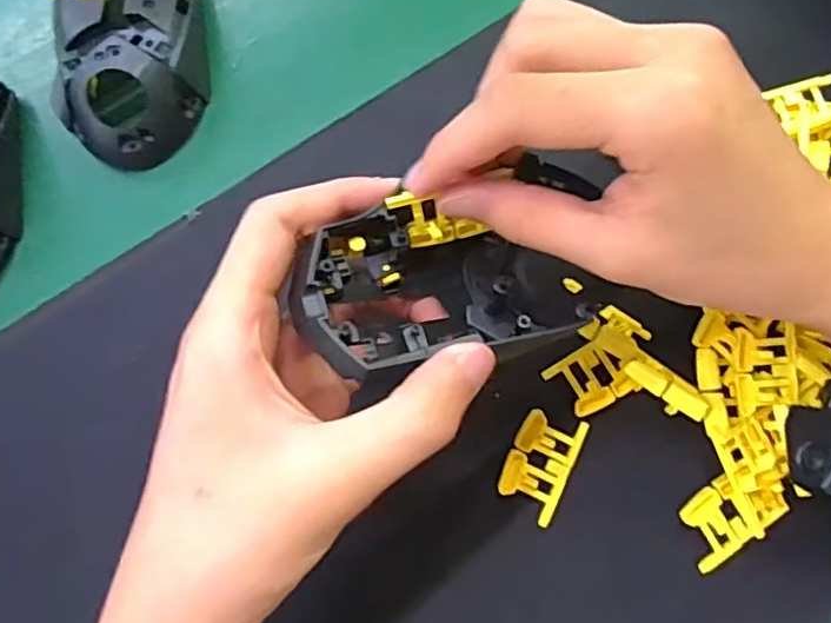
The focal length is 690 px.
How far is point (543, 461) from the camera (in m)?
0.282
